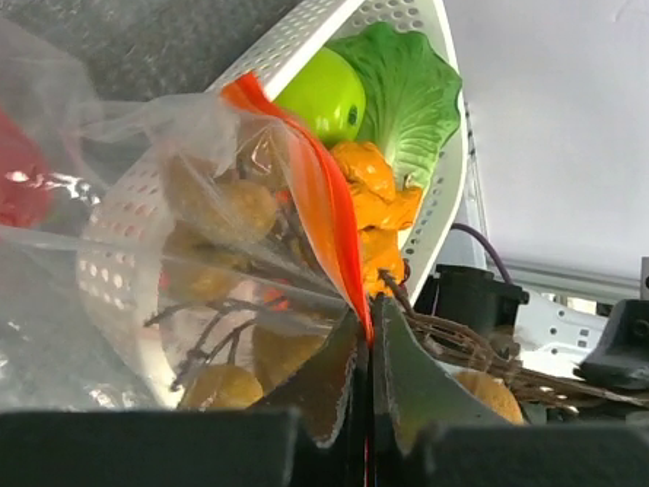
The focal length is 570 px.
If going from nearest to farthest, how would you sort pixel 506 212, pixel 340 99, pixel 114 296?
pixel 114 296 → pixel 340 99 → pixel 506 212

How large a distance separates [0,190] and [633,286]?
29.97 inches

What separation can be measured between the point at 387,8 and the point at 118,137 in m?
0.242

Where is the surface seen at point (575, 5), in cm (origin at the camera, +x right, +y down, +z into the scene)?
(26.4, -25.2, 57.4)

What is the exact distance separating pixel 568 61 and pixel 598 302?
0.347 metres

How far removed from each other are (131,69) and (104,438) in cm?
32.3

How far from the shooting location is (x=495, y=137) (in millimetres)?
734

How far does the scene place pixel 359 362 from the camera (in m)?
0.100

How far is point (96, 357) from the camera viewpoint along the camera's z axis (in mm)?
319

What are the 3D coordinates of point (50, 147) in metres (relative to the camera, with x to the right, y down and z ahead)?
(-0.132, -0.046, 0.287)

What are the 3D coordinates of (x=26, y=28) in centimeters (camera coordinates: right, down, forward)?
(-13.8, -10.0, 27.6)

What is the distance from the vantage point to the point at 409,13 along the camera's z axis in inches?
17.42

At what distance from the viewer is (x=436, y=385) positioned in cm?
8.7

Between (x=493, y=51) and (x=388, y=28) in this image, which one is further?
(x=493, y=51)

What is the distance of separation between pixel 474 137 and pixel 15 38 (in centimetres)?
58.9

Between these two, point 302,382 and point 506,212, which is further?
point 506,212

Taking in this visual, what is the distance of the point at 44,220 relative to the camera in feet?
0.928

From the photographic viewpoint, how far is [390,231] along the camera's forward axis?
385 mm

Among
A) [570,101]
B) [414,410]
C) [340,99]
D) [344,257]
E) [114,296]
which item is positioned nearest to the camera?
[414,410]

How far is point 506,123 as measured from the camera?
28.00 inches

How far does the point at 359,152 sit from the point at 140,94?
130 mm

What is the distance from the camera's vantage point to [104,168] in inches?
11.77
